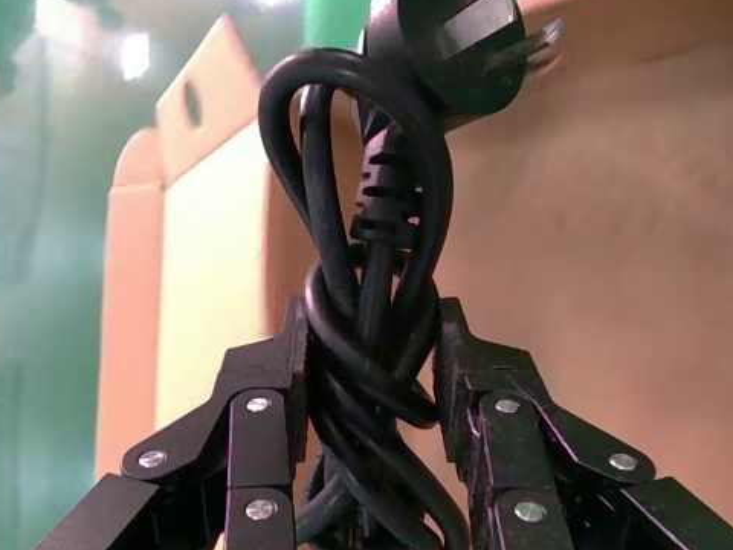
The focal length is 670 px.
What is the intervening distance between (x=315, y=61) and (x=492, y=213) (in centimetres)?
13.7

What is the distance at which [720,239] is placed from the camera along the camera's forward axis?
8.31 inches

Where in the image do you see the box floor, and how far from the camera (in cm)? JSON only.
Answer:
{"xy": [665, 292], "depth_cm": 22.0}

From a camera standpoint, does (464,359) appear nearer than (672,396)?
Yes

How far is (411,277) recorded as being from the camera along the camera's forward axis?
0.504 feet

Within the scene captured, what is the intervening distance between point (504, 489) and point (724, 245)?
145 mm

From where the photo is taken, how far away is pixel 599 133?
0.237 metres

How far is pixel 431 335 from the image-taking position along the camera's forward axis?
157 mm

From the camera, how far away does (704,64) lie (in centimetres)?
21.7

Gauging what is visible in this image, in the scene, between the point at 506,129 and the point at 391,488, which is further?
the point at 506,129

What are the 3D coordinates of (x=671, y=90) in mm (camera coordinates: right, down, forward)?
(98, -59, 223)

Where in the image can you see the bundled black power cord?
[370, 332]

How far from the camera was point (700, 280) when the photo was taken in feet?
0.701

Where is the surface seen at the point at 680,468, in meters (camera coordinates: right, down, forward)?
(0.100, 0.062, 0.212)

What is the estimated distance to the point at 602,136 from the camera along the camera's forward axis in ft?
0.777

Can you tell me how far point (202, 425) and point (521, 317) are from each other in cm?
16.0

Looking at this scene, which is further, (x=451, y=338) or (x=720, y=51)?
(x=720, y=51)

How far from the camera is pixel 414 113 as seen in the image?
0.463 feet

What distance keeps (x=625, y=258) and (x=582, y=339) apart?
0.102ft
